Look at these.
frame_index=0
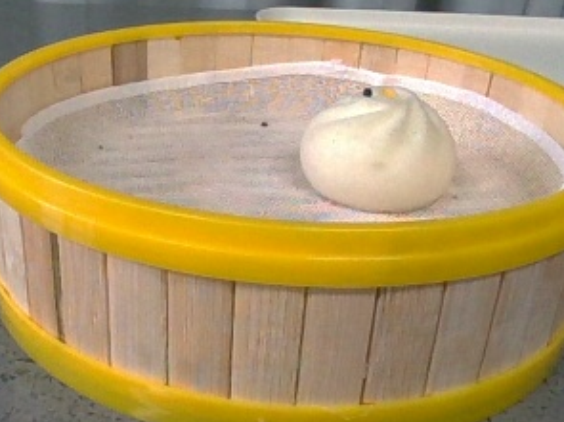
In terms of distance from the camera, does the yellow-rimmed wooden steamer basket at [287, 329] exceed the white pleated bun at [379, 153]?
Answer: No
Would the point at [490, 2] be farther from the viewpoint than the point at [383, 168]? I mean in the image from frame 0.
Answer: Yes
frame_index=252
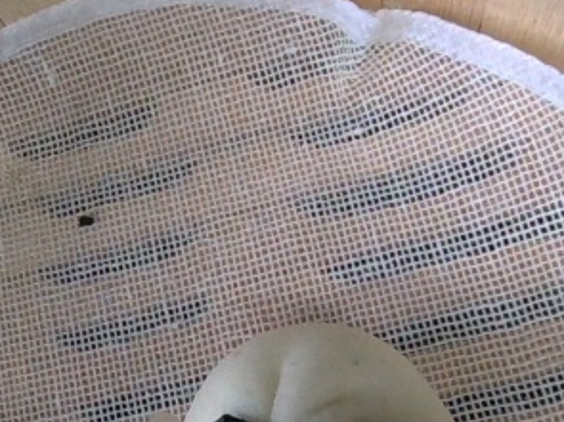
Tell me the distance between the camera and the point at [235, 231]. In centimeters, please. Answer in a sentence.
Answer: I'd say 13.5 centimetres.
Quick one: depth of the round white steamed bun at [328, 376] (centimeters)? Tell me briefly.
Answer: Roughly 9.7 centimetres.
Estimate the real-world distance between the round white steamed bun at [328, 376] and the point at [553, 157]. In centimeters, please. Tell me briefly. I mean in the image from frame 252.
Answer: About 5.9 centimetres.
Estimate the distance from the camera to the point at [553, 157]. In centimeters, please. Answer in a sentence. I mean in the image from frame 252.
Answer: That's 13.0 centimetres.
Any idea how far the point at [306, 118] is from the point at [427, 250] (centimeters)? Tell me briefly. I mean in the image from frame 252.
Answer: Roughly 3.2 centimetres in a straight line.
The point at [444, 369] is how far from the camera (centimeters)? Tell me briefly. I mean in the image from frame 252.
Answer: Approximately 12.2 centimetres.
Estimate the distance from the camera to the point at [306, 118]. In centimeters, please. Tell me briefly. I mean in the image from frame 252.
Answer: Roughly 14.0 centimetres.
